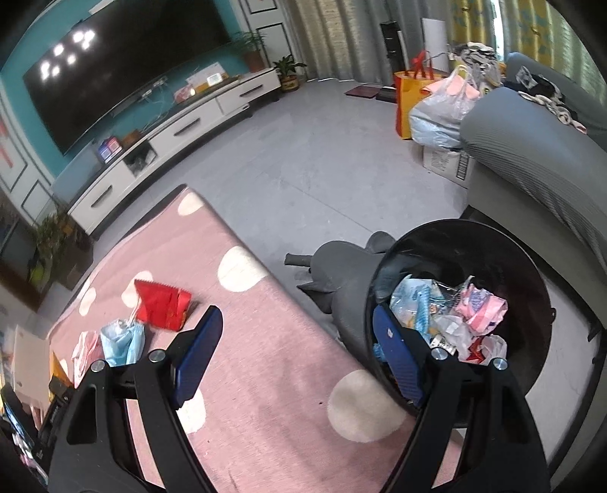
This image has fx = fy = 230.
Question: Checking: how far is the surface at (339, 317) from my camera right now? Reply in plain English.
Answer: In camera coordinates, the surface at (339, 317) has a depth of 38.9 cm.

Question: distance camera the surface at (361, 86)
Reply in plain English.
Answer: The estimated depth of the surface at (361, 86) from the camera is 163.9 cm.

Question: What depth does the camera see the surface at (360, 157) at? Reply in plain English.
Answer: Along the camera's viewing axis, the surface at (360, 157) is 101.8 cm out.

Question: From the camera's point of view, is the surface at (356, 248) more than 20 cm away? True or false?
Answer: True.

